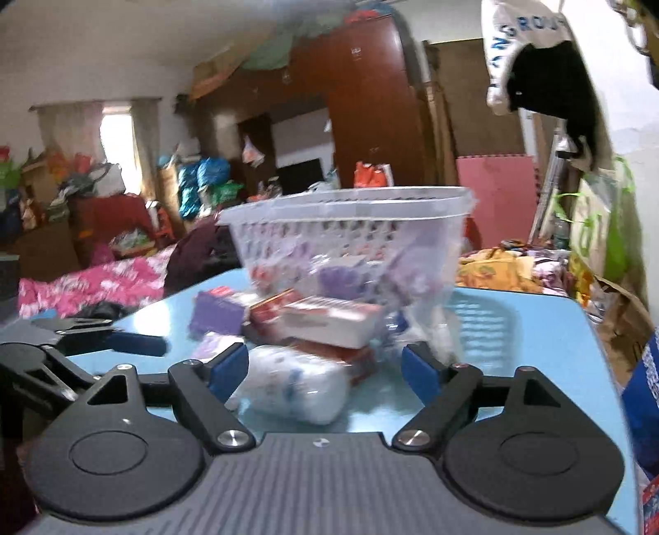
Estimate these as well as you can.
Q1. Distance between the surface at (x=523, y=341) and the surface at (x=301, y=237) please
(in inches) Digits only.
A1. 9.5

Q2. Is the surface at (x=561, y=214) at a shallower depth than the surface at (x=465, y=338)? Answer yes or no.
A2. no

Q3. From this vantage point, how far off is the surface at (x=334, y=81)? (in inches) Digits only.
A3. 91.1

